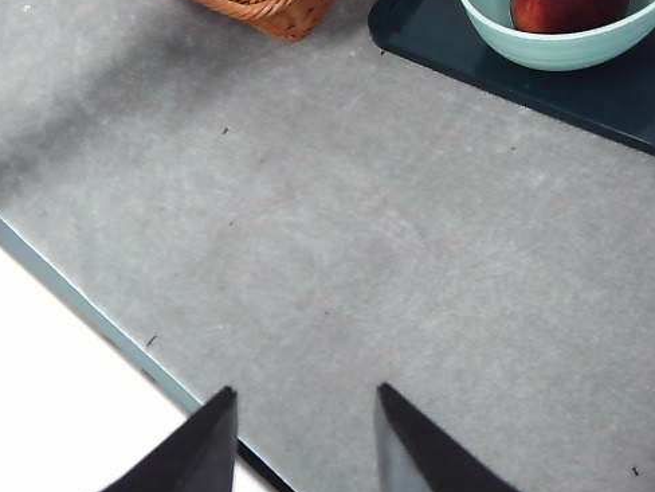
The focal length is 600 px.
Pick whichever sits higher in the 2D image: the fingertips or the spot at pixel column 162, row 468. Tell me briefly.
In the 2D image, the fingertips appear higher than the spot at pixel column 162, row 468.
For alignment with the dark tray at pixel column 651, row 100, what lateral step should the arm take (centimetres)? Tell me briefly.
It comes to 18.8 cm right.
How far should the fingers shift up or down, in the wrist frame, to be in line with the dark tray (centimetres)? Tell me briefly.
I'd say 3.4 cm up.
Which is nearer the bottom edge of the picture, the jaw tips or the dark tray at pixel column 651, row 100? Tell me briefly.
The jaw tips are nearer the bottom of the picture than the dark tray at pixel column 651, row 100.
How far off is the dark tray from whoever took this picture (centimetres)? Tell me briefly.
Depth: 32.9 cm.
